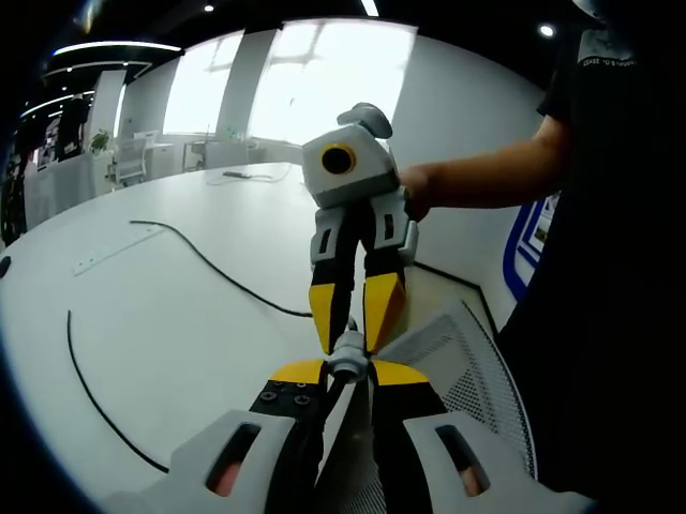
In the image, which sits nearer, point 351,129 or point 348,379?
point 348,379

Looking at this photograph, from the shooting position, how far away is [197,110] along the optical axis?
262.4 centimetres

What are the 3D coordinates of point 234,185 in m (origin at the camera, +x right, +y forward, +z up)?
(-0.534, 0.947, 0.354)

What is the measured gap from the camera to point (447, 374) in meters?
0.203

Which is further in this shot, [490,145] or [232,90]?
[232,90]

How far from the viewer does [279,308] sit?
0.365 metres

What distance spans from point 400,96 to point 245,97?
81.67 inches

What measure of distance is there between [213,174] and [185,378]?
1.231 meters

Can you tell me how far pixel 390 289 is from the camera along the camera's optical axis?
13.6cm

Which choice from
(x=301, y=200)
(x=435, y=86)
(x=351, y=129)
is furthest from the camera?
(x=435, y=86)

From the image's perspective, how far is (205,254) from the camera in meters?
0.435

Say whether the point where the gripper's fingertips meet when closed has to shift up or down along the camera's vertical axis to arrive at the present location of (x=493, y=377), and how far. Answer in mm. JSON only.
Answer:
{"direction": "down", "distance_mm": 46}

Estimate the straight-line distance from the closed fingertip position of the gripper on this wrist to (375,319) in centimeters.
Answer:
3.0

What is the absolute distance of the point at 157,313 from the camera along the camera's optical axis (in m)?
0.262

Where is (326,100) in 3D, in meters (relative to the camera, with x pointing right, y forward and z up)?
(-0.240, 2.224, 1.917)

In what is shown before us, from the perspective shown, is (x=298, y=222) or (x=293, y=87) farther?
(x=293, y=87)

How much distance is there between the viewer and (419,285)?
7.358ft

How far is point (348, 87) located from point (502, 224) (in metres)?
2.336

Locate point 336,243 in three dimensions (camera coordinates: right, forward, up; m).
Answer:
(-0.008, 0.183, 0.013)

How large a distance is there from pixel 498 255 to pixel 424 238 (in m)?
0.879

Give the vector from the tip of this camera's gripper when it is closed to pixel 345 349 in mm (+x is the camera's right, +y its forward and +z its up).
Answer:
(-4, 3, 9)

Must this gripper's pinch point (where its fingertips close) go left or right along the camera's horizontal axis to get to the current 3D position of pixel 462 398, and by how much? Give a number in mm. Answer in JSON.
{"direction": "right", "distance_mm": 107}

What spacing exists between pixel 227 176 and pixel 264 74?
2367mm

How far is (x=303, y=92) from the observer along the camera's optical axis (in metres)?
2.244

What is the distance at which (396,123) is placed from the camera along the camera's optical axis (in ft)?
6.818

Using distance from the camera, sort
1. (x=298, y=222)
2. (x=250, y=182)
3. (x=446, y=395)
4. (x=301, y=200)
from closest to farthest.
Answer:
1. (x=446, y=395)
2. (x=298, y=222)
3. (x=301, y=200)
4. (x=250, y=182)

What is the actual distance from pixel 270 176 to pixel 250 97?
214.4cm
